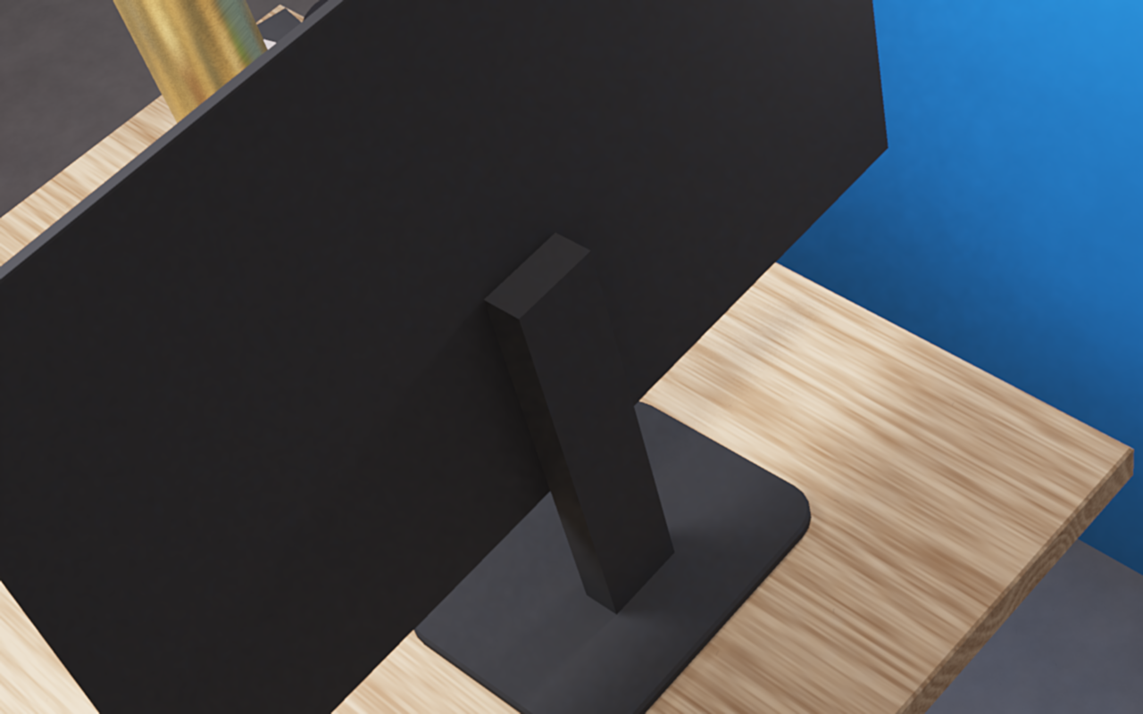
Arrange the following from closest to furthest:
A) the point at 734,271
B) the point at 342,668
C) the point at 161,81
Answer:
the point at 342,668 < the point at 734,271 < the point at 161,81

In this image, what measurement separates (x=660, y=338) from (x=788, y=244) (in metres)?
0.12

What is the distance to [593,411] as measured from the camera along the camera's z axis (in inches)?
41.21

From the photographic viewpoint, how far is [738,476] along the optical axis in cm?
120.9

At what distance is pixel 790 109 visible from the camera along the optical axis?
3.670 ft

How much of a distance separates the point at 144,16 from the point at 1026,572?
66.0 centimetres

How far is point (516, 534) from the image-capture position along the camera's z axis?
3.984ft

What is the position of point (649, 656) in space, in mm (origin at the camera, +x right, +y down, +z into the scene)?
(46, 177, 1135)

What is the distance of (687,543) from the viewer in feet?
3.88

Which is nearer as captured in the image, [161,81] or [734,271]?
[734,271]

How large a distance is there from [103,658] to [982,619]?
51.5 centimetres

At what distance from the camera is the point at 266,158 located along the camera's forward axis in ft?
2.70

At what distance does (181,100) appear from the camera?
1.31 m

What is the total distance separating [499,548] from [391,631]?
0.595 feet

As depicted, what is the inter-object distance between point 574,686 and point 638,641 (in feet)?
0.15

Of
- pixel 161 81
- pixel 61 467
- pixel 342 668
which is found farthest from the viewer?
pixel 161 81

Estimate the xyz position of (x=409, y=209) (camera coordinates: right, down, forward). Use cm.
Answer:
(-7.6, -7.0, 90.5)

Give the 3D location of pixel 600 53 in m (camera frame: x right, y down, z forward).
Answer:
(0.015, -0.153, 0.964)

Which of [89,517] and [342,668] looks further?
[342,668]

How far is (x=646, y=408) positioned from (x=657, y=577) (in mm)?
135

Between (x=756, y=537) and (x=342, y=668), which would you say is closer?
(x=342, y=668)

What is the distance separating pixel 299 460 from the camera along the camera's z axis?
922 millimetres

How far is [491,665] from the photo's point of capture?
1154 millimetres
